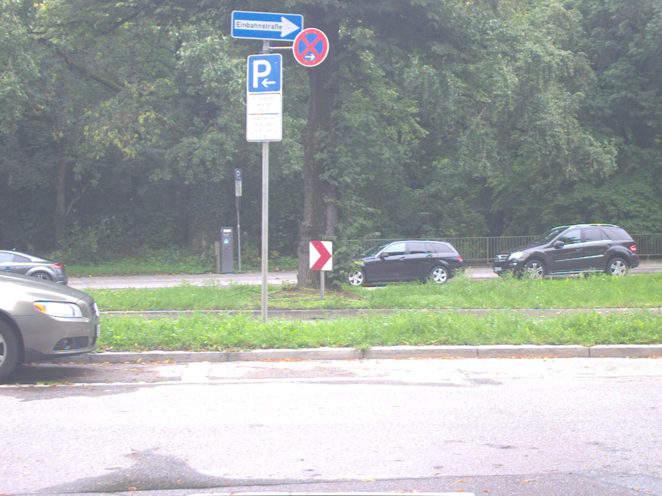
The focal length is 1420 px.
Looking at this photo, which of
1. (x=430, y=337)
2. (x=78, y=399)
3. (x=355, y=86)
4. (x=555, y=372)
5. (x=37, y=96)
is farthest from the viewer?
(x=37, y=96)

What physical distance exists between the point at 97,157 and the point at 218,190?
17.9 feet

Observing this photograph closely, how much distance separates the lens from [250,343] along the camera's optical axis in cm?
1517

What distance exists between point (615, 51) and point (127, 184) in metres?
20.6

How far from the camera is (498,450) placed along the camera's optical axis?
31.2ft

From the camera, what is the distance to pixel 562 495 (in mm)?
7990

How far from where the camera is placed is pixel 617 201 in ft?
185

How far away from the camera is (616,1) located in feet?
177

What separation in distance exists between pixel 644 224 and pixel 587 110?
709cm

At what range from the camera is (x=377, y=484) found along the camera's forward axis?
327 inches

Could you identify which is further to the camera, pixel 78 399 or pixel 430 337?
pixel 430 337

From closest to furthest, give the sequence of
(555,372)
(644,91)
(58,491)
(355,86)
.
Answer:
(58,491)
(555,372)
(355,86)
(644,91)

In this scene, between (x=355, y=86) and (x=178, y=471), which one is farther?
(x=355, y=86)

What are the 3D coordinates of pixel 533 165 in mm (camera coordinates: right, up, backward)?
(8880, 3574, -62171)

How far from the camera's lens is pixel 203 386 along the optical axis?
1329 cm

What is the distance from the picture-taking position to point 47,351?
12.8m

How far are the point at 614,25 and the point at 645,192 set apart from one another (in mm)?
13492

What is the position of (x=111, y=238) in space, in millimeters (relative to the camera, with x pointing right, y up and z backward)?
(-7917, 338, -51132)

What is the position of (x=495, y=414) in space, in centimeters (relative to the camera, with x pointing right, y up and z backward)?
(131, -132, -1132)

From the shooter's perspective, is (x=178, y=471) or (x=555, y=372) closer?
(x=178, y=471)

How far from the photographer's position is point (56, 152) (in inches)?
2170

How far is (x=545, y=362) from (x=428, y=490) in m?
6.92

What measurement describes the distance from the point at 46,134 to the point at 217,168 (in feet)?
23.1
